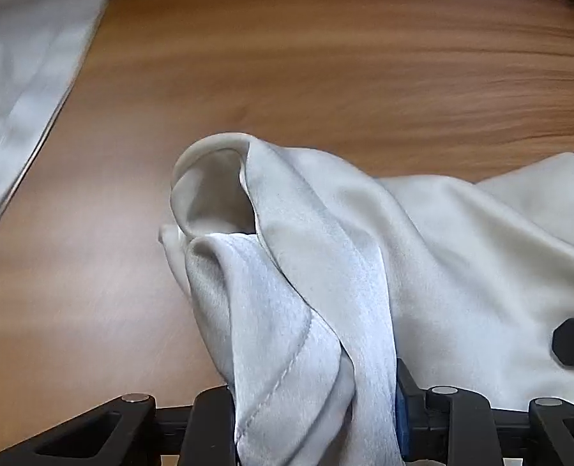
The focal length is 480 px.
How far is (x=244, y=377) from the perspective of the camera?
91 mm

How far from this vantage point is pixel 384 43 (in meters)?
0.320

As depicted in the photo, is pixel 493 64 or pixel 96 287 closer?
pixel 96 287

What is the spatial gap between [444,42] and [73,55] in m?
0.268

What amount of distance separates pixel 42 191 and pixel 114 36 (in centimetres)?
12.5

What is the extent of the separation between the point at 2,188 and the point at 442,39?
1.047 feet

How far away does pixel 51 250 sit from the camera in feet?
0.755

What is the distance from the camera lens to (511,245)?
0.139 metres

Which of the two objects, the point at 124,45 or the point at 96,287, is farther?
the point at 124,45

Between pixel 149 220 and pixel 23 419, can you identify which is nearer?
pixel 23 419

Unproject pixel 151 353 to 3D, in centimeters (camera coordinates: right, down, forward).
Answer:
(-6.4, 5.5, 21.0)

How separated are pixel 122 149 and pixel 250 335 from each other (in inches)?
7.83

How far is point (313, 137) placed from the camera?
277 mm

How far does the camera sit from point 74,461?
6.7 centimetres

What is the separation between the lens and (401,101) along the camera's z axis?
0.298m

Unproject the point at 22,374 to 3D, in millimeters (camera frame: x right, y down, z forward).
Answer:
(-132, 66, 202)

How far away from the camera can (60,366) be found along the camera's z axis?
0.669ft
